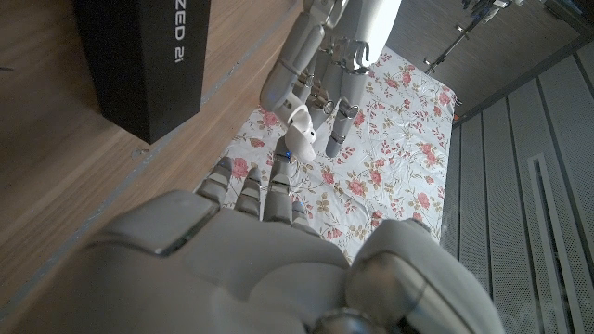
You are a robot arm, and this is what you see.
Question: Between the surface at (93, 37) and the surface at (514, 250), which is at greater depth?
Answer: Of the surface at (93, 37) and the surface at (514, 250), the one with the larger depth is the surface at (514, 250).

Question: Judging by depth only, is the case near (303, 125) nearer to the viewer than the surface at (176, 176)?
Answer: yes

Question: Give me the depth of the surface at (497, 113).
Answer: The image puts the surface at (497, 113) at a depth of 166.1 cm.

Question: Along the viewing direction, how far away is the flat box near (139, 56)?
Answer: The flat box near (139, 56) lies at roughly 15.6 cm from the camera.

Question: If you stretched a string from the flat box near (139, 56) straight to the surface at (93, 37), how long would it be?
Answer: The flat box near (139, 56) and the surface at (93, 37) are 4.1 cm apart.

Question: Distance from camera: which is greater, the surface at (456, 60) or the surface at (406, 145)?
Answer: Given the surface at (456, 60) and the surface at (406, 145), the farther one from the lens is the surface at (456, 60).

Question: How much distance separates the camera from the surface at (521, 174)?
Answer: The surface at (521, 174) is at a depth of 129.7 cm.

